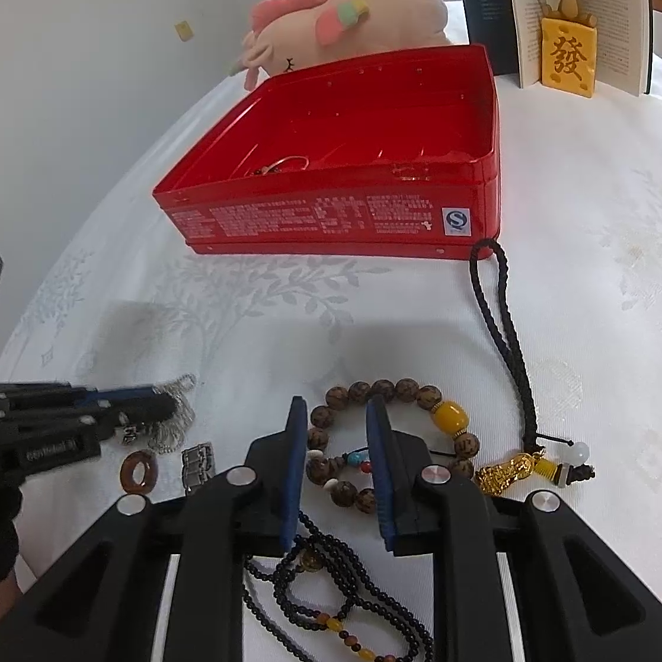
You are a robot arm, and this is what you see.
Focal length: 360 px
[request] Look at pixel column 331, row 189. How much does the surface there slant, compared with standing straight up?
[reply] 1 deg
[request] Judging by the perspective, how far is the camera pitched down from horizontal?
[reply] 52 deg
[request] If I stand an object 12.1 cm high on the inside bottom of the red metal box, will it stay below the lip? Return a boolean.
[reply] false
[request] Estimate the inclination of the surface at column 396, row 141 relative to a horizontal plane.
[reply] 0 deg
